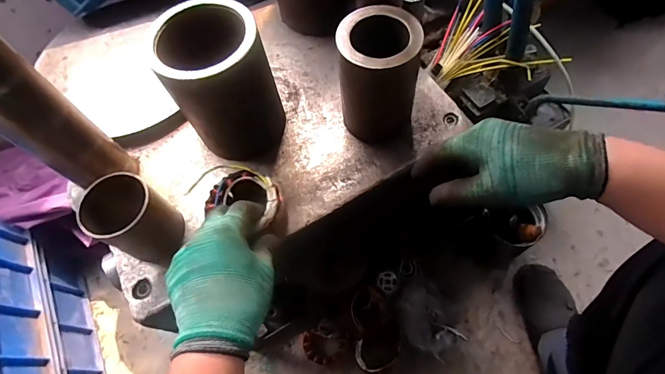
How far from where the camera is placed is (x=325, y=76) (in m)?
0.54

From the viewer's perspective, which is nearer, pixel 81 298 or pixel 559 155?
pixel 559 155

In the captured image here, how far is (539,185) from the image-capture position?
0.997ft

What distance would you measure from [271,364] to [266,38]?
0.61 meters

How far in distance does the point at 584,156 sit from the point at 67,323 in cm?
92.8

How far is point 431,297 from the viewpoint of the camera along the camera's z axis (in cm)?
80.3

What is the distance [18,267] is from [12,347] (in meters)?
0.16

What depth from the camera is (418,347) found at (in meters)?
0.74

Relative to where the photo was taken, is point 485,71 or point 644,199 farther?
point 485,71

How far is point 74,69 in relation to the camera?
559mm

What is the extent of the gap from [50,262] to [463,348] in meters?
0.86

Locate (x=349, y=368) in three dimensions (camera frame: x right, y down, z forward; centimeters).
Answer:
(3.4, 35.9, 75.3)

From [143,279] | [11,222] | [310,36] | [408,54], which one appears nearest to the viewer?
[408,54]

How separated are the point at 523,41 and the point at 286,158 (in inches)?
15.19

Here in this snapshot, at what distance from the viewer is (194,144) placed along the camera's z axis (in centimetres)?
50.6

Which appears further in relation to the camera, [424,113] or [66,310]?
[66,310]

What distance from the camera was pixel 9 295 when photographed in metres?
0.69

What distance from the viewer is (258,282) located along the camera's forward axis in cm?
33.6

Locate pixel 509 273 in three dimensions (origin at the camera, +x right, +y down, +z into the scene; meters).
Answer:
(0.385, 0.187, 0.817)

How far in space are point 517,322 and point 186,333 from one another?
0.70m

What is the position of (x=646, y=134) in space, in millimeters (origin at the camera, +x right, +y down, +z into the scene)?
(842, -142, 995)

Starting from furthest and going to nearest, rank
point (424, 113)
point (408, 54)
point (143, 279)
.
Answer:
point (424, 113), point (143, 279), point (408, 54)

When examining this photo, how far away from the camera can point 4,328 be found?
0.64 meters
